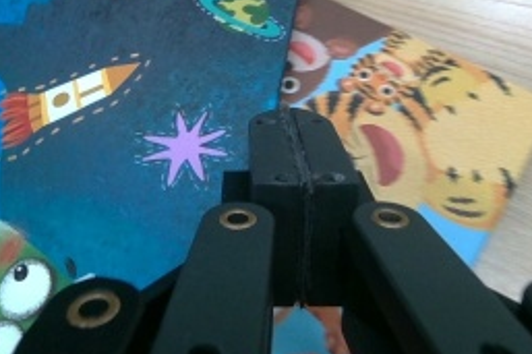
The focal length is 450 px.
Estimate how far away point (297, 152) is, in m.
0.085
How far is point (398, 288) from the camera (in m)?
0.055
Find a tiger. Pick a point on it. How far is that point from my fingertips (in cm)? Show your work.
Where the fingertips would meet: at (285, 146), depth ≈ 11.2 cm
Tiger: at (421, 133), depth ≈ 12.1 cm
Forward = object depth − fingertip depth = 12.1 − 11.2 = 0.9 cm
Right of the fingertips ≈ 3.7 cm
Down from the fingertips ≈ -0.3 cm
Straight-line distance = √(forward² + right² + down²) = √(0.9² + 3.7² + (-0.3)²) = 3.8 cm
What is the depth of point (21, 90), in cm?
12.9
